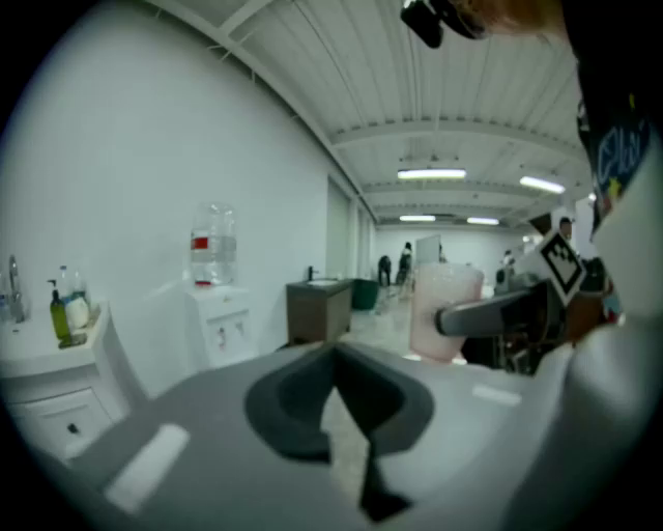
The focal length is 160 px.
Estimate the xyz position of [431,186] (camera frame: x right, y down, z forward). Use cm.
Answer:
(214.2, -170.9, 283.6)

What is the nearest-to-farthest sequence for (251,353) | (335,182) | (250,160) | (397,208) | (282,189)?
(251,353), (250,160), (282,189), (335,182), (397,208)

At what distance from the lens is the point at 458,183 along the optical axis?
101.91 inches

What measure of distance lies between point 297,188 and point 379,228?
4269 mm

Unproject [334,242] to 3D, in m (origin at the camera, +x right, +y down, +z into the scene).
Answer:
(0.035, -0.431, 2.894)

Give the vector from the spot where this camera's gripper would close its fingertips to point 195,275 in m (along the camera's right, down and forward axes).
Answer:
(-0.719, 0.000, 0.550)

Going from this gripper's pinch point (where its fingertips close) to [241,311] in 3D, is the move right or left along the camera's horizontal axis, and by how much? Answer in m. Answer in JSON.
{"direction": "left", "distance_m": 0.500}

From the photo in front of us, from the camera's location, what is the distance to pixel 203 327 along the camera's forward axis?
0.574 metres

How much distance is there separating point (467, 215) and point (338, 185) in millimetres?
3917

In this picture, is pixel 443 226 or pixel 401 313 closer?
pixel 401 313

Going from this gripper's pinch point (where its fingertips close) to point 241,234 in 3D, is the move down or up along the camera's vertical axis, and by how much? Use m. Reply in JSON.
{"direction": "up", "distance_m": 0.289}

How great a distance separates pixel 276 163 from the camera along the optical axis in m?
1.336

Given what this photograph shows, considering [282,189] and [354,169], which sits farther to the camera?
[354,169]

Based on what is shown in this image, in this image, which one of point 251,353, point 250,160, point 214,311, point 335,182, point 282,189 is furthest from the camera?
point 335,182

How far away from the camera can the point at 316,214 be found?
6.719 ft

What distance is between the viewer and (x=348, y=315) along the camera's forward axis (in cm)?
204.5

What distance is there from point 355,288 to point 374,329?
0.867m

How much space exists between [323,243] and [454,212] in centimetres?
419.1

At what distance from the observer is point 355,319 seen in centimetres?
251.5

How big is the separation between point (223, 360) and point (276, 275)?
0.904 m

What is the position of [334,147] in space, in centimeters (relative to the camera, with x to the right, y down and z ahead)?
(2.7, -171.9, 197.3)

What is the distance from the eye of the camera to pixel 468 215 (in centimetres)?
360.5

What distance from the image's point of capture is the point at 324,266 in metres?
2.323

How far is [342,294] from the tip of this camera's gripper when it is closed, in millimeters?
1668

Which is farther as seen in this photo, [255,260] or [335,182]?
[335,182]

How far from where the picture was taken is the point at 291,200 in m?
1.594

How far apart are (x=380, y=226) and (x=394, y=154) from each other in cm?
327.3
